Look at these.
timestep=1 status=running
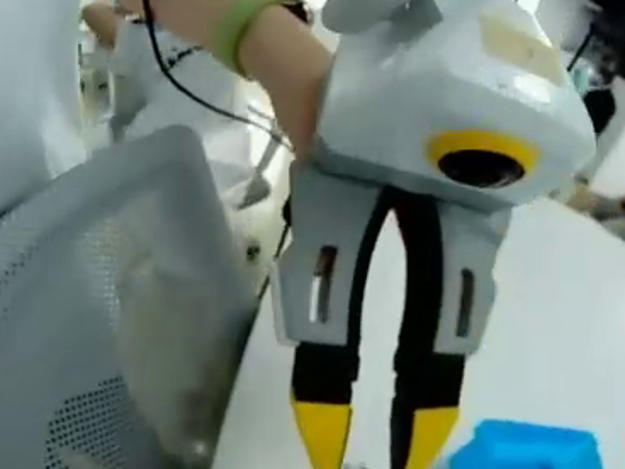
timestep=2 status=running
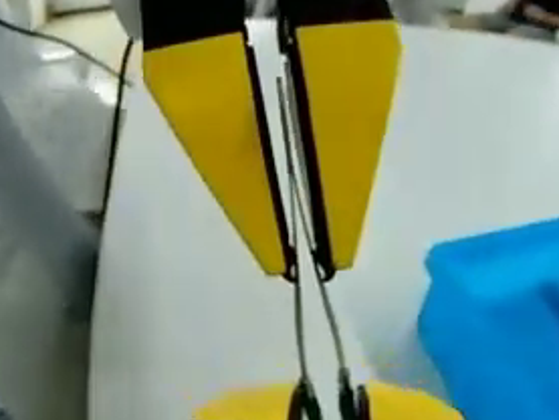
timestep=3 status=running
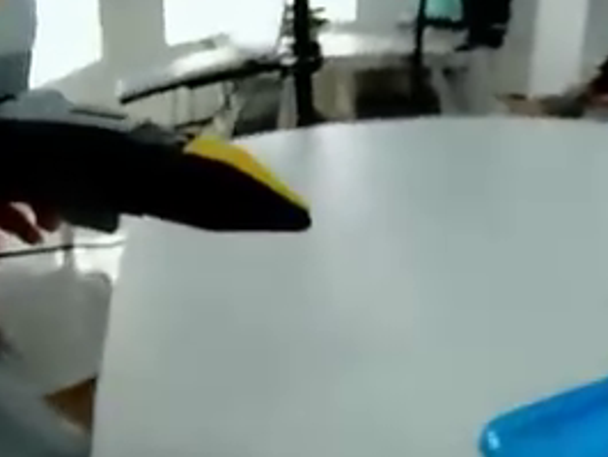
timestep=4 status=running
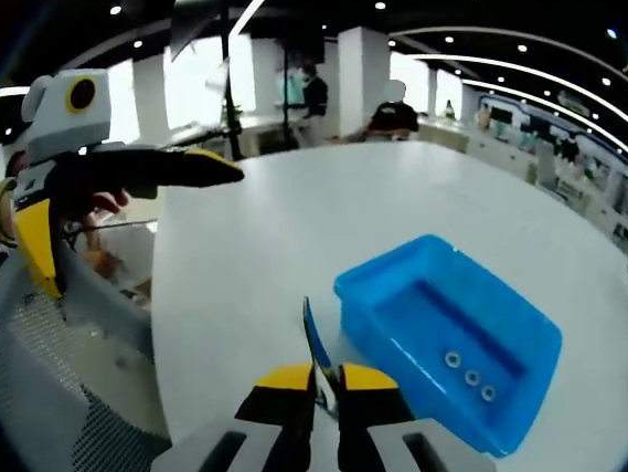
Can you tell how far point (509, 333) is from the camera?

13.7cm

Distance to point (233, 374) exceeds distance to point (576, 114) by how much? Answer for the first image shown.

19.5cm

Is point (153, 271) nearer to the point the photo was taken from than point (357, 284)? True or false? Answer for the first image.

False

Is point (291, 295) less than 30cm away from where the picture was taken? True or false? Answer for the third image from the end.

True

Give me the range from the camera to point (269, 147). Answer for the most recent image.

253.3cm

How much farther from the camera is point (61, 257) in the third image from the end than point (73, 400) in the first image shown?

6.3cm

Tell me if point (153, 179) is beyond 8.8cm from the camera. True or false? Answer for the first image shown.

True

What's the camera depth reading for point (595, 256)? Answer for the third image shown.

34.2cm

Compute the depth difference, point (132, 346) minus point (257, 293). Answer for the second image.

-3.2cm

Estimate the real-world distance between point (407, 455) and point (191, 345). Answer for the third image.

15.1cm

